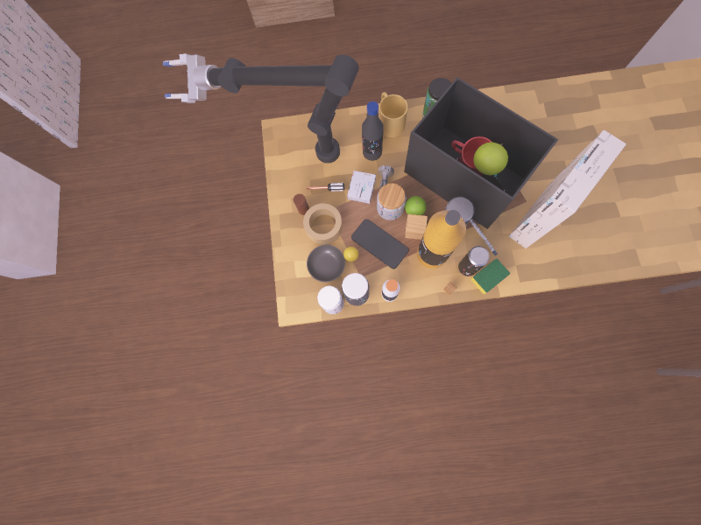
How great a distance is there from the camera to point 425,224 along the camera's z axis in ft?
3.744

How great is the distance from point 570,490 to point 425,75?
2165 millimetres

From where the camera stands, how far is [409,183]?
123.0 centimetres

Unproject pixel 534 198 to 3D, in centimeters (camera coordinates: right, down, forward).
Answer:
(53.8, -18.9, 120.1)

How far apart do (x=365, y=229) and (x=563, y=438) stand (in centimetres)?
140.7

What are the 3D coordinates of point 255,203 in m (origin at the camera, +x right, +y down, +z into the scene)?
(-0.501, -0.312, 2.158)

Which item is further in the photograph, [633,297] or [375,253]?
[633,297]

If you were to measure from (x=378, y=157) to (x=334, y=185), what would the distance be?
0.163m

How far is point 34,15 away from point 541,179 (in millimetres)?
2562

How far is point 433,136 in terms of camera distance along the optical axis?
1.236 metres

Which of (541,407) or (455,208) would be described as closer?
(455,208)

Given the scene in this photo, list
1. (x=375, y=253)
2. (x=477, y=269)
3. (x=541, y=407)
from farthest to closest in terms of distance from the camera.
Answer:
(x=541, y=407) → (x=375, y=253) → (x=477, y=269)

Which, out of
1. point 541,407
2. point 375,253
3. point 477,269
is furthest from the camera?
point 541,407

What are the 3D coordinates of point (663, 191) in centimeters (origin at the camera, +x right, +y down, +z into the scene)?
(90.8, -20.7, 118.6)

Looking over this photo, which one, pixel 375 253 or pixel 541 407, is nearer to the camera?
pixel 375 253

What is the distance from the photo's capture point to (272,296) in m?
2.036

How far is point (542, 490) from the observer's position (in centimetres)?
177.4

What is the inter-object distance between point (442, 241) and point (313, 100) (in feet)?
5.450

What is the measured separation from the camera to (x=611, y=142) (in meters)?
0.918

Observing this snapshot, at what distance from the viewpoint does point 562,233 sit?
3.844ft

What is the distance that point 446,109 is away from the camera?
1.163 metres

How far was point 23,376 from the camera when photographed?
78.83 inches

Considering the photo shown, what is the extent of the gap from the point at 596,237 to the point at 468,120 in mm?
494
